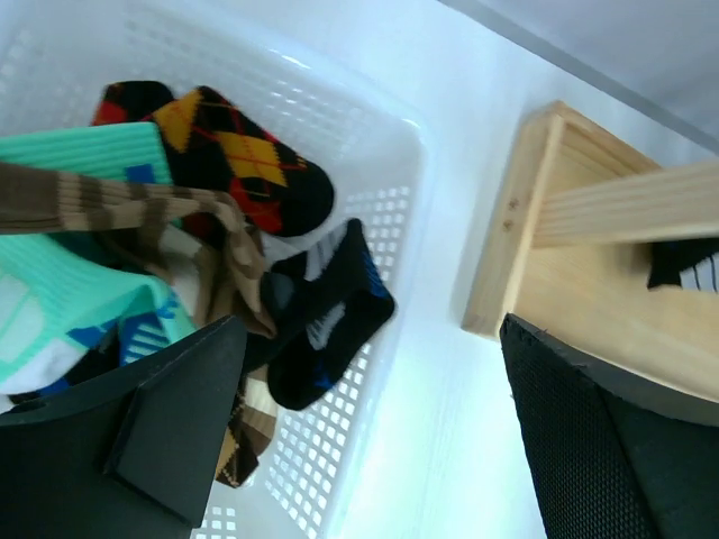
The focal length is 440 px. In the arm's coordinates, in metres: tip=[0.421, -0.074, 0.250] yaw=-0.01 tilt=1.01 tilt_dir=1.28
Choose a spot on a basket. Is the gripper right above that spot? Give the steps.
Basket: at (63, 47)
Going straight down, the gripper lands at: (281, 317)
Gap right in the picture ≈ -0.131 m
Gap up in the picture ≈ 0.163 m
Picture right, in the arm's axes = (cos(yaw), sin(yaw)) = (cos(-0.01), sin(-0.01)) = (1.000, -0.010)
Picture up, in the arm's axes = (-sin(yaw), cos(yaw)) = (0.010, 1.000)
Move = gap right * picture right + gap up * picture up = -0.131 * (1.000, -0.010) + 0.163 * (0.010, 1.000) = (-0.129, 0.164) m
Goal = tip + move = (0.421, -0.074) + (-0.129, 0.164) = (0.292, 0.090) m
Length of the move = sqrt((-0.129)^2 + 0.164^2) = 0.209 m
Lined up (within 0.02 m)? 0.209 >= 0.02, so no
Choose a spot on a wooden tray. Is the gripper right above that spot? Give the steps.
Wooden tray: at (563, 266)
Going straight down, the gripper lands at: (281, 317)
Gap right in the picture ≈ 0.323 m
Gap up in the picture ≈ 0.048 m
Picture right, in the arm's axes = (cos(yaw), sin(yaw)) = (cos(-0.01), sin(-0.01)) = (1.000, -0.010)
Picture up, in the arm's axes = (-sin(yaw), cos(yaw)) = (0.010, 1.000)
Move = gap right * picture right + gap up * picture up = 0.323 * (1.000, -0.010) + 0.048 * (0.010, 1.000) = (0.323, 0.045) m
Goal = tip + move = (0.421, -0.074) + (0.323, 0.045) = (0.744, -0.029) m
Length of the move = sqrt(0.323^2 + 0.045^2) = 0.326 m
Lined up (within 0.02 m)? 0.326 >= 0.02, so no
